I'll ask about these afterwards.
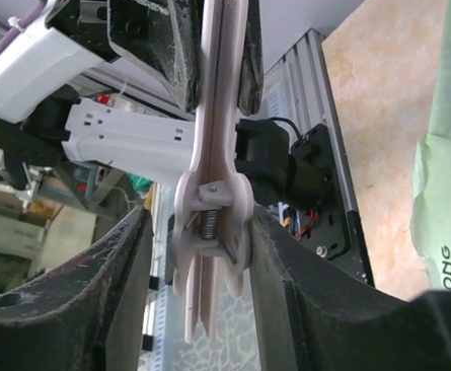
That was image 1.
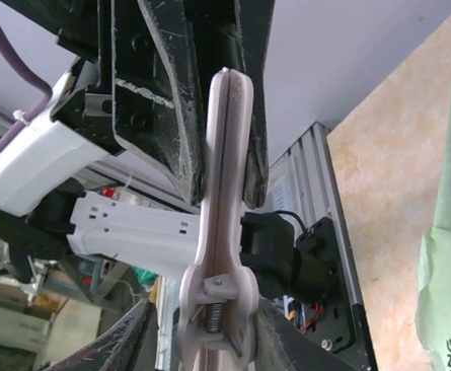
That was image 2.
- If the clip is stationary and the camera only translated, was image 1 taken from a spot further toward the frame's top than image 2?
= no
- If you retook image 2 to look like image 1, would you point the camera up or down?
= down
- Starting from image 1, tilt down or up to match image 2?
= up
